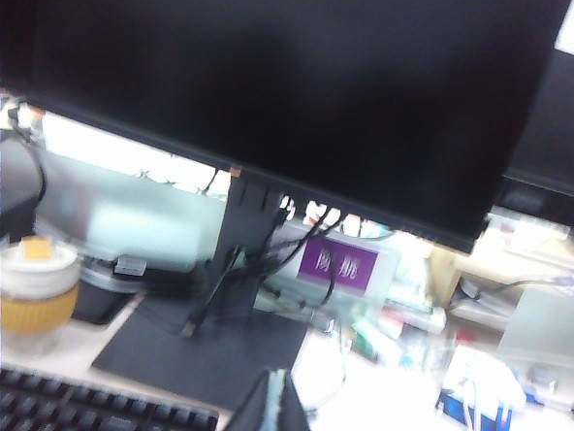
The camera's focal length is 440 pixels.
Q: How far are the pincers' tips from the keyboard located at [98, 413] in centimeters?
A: approximately 42.7 centimeters
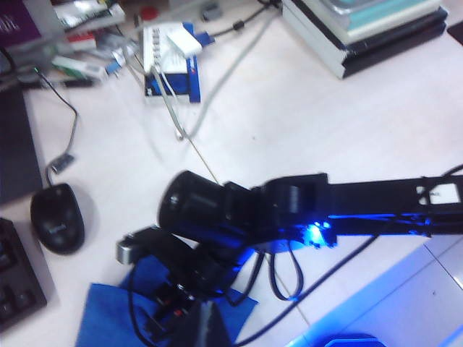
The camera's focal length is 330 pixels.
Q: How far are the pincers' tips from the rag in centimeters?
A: approximately 37.7 centimeters
